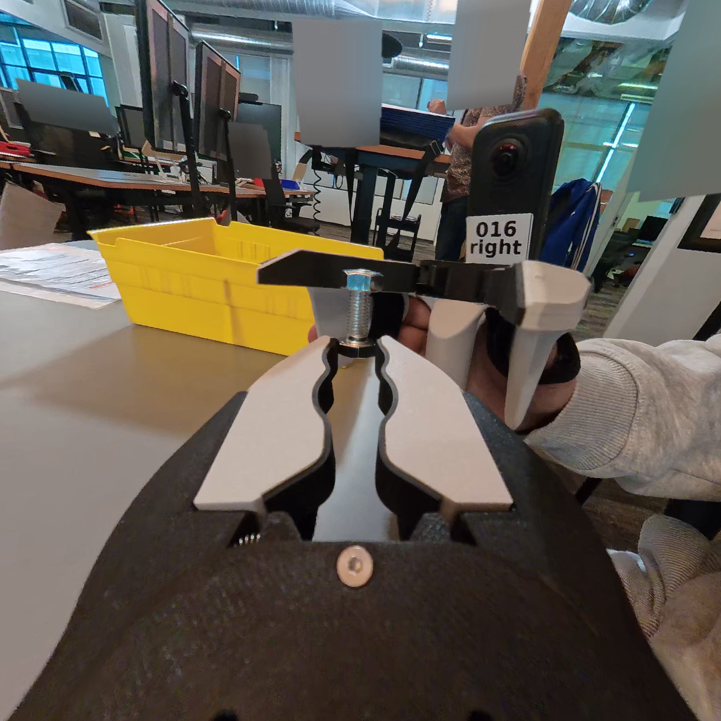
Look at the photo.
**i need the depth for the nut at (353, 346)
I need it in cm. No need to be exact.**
13 centimeters.

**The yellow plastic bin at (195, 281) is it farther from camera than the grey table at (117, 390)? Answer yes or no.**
Yes.

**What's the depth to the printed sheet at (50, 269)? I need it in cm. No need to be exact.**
47 centimeters.

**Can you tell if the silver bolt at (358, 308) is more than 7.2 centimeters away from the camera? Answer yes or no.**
Yes.

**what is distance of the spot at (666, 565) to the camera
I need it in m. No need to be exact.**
0.24 meters.

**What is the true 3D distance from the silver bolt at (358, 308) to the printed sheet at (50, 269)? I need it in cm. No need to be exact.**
60 centimeters.

